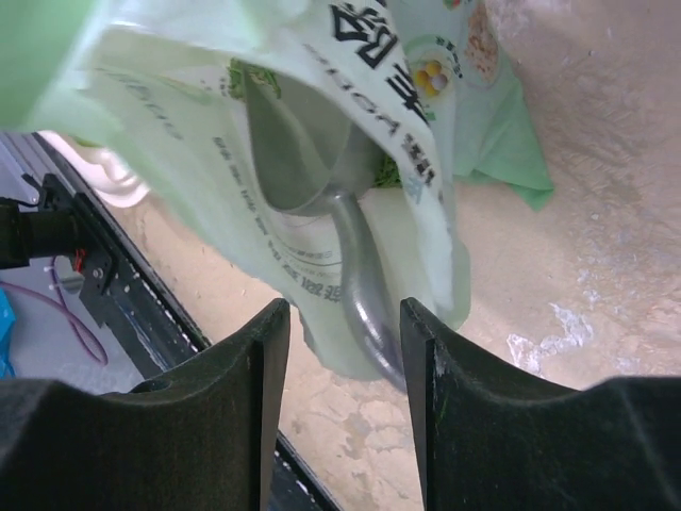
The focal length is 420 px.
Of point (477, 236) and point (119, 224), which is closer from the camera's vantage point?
point (477, 236)

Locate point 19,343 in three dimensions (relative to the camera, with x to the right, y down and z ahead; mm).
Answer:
(-600, 150, 755)

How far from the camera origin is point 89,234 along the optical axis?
564 millimetres

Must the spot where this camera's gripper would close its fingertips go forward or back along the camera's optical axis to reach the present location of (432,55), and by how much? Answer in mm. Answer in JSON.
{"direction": "forward", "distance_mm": 47}

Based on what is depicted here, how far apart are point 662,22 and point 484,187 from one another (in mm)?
130

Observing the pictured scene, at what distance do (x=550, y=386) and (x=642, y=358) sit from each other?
0.782ft

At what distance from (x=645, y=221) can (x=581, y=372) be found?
0.105 m

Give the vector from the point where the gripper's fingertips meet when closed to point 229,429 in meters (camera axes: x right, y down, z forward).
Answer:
(-0.019, 0.014, -0.077)

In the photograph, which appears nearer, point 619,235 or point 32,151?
point 619,235

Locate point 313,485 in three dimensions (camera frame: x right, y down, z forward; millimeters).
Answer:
(-35, 229, 423)

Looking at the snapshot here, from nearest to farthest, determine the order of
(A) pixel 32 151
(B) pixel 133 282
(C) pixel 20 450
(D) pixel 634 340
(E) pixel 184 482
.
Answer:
(C) pixel 20 450 → (E) pixel 184 482 → (D) pixel 634 340 → (B) pixel 133 282 → (A) pixel 32 151

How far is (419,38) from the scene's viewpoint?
0.194 meters

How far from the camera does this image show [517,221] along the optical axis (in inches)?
11.27

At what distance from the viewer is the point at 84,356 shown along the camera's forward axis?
2.062ft

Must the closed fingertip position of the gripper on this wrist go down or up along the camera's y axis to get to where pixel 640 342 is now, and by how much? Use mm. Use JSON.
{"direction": "down", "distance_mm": 35}

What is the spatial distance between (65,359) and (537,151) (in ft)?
2.421

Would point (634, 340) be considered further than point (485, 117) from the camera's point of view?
Yes

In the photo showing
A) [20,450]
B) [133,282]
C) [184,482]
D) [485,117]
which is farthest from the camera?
[133,282]

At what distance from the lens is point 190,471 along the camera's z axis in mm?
61

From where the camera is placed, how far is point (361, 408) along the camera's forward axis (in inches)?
14.87

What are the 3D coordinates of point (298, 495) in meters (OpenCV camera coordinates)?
(-0.051, 0.243, 0.430)

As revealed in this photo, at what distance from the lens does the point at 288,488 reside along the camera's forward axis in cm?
43.6

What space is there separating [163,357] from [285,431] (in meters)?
0.197

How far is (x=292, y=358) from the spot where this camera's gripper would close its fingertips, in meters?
0.282

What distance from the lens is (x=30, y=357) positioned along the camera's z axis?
29.04 inches

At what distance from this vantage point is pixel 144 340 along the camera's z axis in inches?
21.09

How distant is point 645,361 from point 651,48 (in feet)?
0.608
